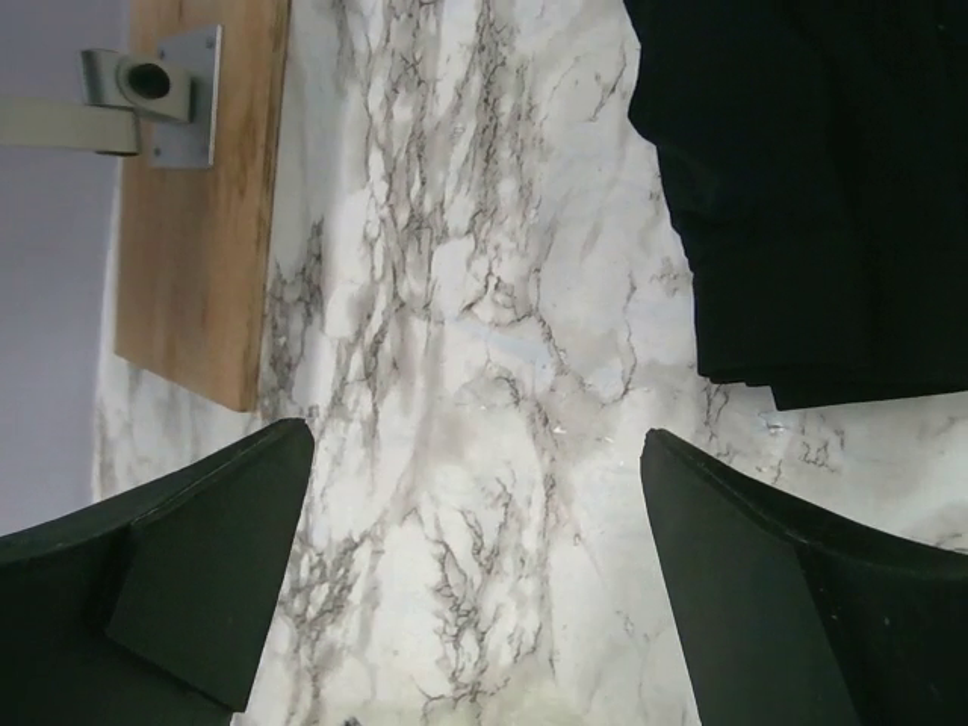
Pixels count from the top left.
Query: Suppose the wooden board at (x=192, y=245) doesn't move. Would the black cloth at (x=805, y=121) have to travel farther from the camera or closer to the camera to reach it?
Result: Farther.
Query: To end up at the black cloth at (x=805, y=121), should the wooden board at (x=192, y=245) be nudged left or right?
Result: Right.
